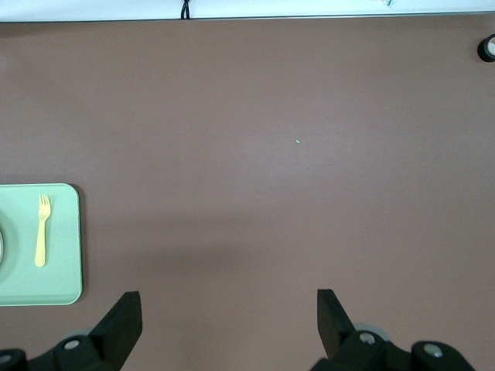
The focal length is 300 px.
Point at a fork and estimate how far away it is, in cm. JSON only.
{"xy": [42, 230], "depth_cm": 64.9}
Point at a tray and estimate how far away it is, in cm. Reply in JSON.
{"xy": [63, 256], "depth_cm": 65.3}
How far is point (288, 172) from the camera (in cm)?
64.3
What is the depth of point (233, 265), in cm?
65.1
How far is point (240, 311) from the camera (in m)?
0.654
